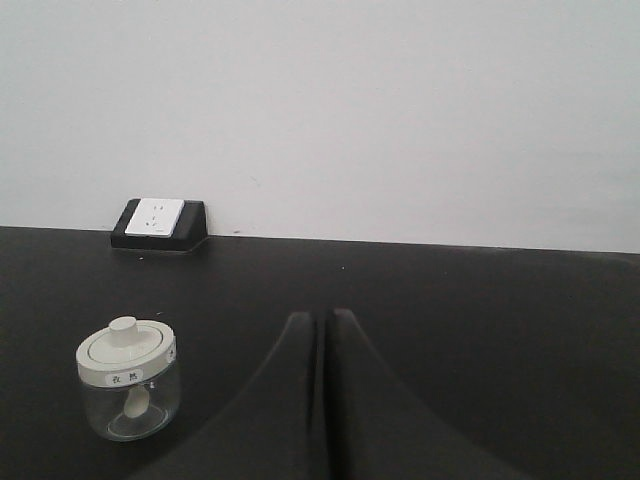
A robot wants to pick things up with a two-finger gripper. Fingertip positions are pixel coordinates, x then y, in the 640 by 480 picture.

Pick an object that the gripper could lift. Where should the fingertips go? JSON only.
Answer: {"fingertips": [[70, 370], [181, 344]]}

